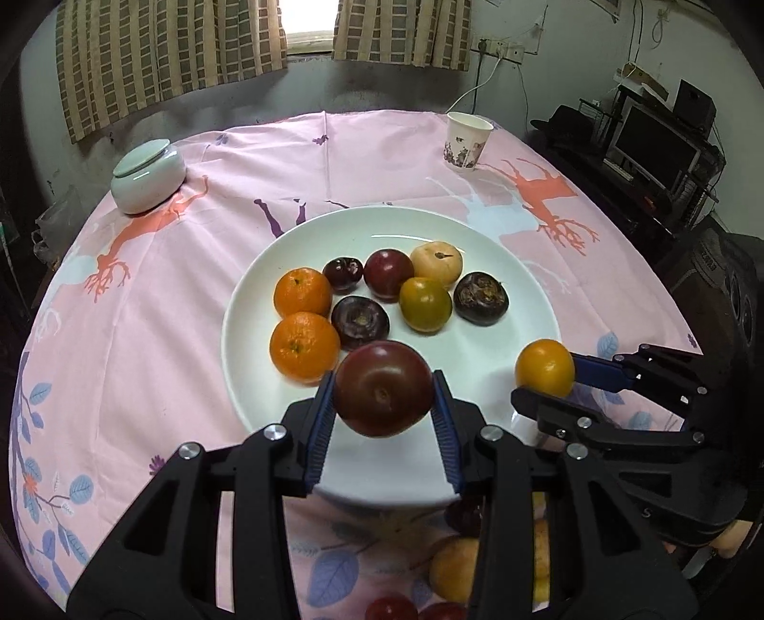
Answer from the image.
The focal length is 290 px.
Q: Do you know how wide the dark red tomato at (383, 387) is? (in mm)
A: Approx. 37 mm.
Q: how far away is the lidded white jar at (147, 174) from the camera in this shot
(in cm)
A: Approx. 29.4 cm.
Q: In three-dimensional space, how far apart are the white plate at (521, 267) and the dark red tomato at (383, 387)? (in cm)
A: Approx. 20.2 cm.
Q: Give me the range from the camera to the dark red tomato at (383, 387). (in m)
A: Approx. 0.099 m.
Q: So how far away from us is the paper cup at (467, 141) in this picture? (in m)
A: Approx. 0.367 m.
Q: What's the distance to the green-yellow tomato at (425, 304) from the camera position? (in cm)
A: Approx. 20.7 cm.
